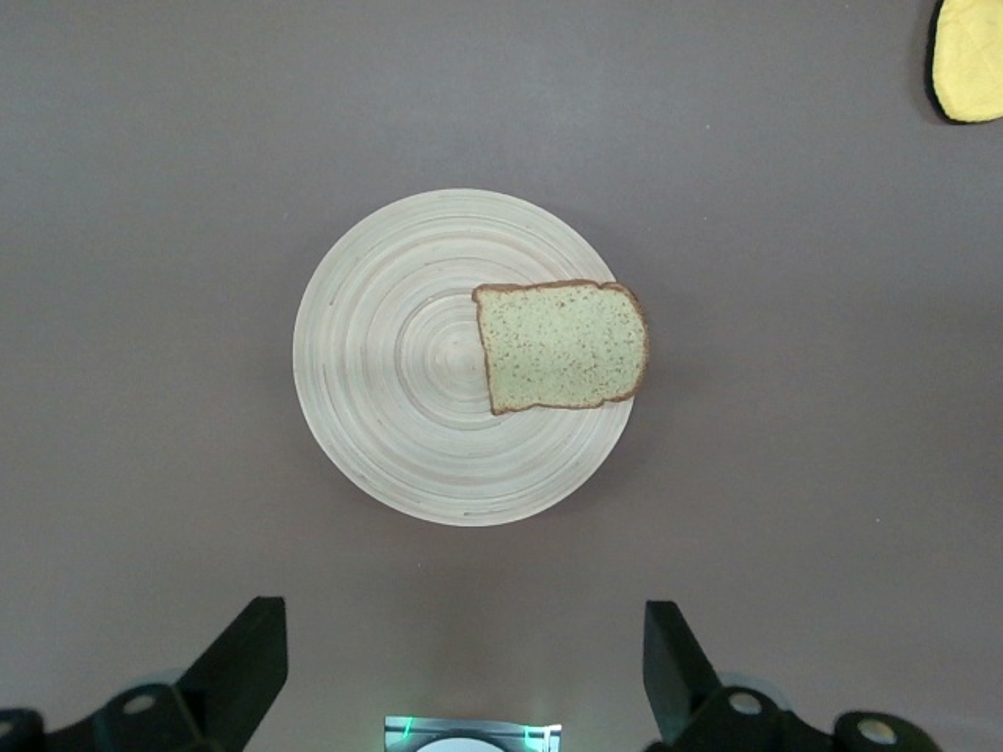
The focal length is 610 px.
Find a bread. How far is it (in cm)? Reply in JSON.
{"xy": [566, 343], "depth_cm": 51.0}
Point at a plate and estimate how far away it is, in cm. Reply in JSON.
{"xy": [387, 353], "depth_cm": 54.9}
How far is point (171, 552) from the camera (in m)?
0.62
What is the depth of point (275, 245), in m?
0.54
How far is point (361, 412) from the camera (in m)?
0.56
